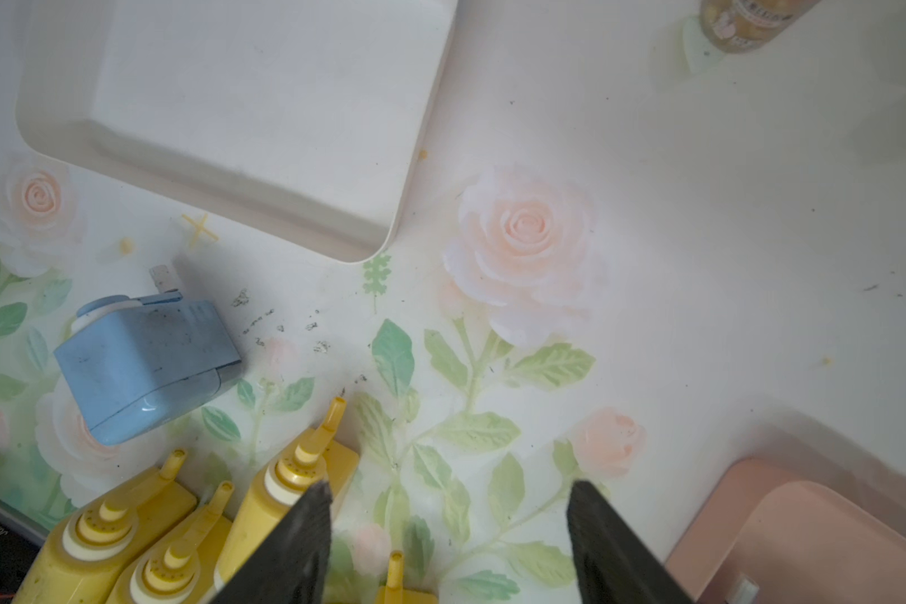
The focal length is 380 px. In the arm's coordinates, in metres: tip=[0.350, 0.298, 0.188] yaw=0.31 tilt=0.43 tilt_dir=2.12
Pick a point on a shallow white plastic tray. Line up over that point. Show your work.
Shallow white plastic tray: pixel (233, 70)
Where the gripper would land: (478, 345)
Error right in the picture ≈ -0.179 m
Error up in the picture ≈ 0.185 m
Picture right, in the arm's axes = (cos(yaw), sin(yaw)) = (cos(0.31), sin(0.31)) = (0.952, 0.305)
Picture up, in the arm's axes = (-sin(yaw), cos(yaw)) = (-0.305, 0.952)
Move = error right × picture right + error up × picture up = -0.179 × (0.952, 0.305) + 0.185 × (-0.305, 0.952) = (-0.227, 0.122) m
Goal = tip + move = (0.350, 0.298) + (-0.227, 0.122) = (0.123, 0.420) m
Length of the move = √((-0.227)² + 0.122²) = 0.258 m
Lined up to begin with (within 0.02 m)? 0.258 ≥ 0.02, so no
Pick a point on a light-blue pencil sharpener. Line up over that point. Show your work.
Light-blue pencil sharpener: pixel (147, 355)
Where the gripper would land: (478, 345)
Error right in the picture ≈ -0.189 m
Error up in the picture ≈ 0.005 m, ignoring height (the point only appears below the landing spot because of the viewpoint)
Picture right, in the arm's axes = (cos(yaw), sin(yaw)) = (cos(0.31), sin(0.31)) = (0.952, 0.305)
Picture up, in the arm's axes = (-sin(yaw), cos(yaw)) = (-0.305, 0.952)
Move = error right × picture right + error up × picture up = -0.189 × (0.952, 0.305) + 0.005 × (-0.305, 0.952) = (-0.181, -0.053) m
Goal = tip + move = (0.350, 0.298) + (-0.181, -0.053) = (0.169, 0.245) m
Length of the move = √((-0.181)² + (-0.053)²) = 0.189 m
Lined up to begin with (within 0.02 m)? 0.189 ≥ 0.02, so no
